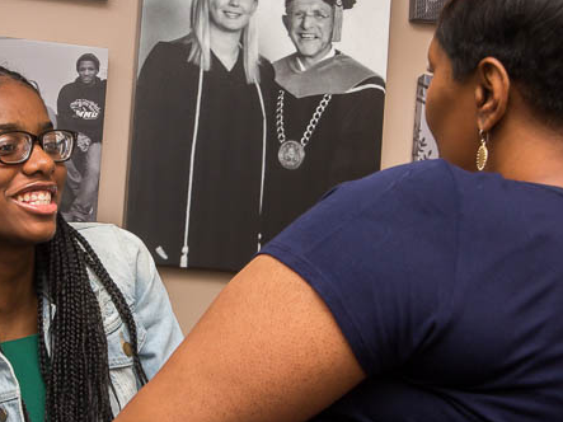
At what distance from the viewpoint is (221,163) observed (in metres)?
2.49

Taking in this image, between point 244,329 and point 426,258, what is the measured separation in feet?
0.60

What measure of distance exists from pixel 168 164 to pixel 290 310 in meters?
1.61

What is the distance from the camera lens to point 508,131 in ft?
3.37

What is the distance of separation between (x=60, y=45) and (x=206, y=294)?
0.76 m

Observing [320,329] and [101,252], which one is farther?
[101,252]

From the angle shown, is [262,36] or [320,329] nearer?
[320,329]

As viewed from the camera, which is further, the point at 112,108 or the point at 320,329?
the point at 112,108

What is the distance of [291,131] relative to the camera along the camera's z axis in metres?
2.55

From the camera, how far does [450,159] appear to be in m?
1.09

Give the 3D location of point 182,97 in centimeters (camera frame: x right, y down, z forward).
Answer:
(-26, -30, 246)

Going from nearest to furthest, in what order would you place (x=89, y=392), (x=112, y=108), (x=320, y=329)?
(x=320, y=329) < (x=89, y=392) < (x=112, y=108)

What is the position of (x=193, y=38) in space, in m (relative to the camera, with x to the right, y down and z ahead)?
(-0.23, -0.46, 2.48)

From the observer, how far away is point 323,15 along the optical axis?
2599 millimetres

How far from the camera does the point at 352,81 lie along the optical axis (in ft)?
8.55

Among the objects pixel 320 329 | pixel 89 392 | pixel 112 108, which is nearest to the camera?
pixel 320 329

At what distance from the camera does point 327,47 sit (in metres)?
2.60

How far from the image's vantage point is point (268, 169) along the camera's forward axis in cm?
253

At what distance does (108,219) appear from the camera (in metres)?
2.42

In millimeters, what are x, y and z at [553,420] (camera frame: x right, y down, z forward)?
(262, 202, 924)

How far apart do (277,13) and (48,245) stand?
0.94 metres

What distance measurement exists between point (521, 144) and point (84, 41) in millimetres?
1651

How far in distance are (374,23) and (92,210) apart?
37.4 inches
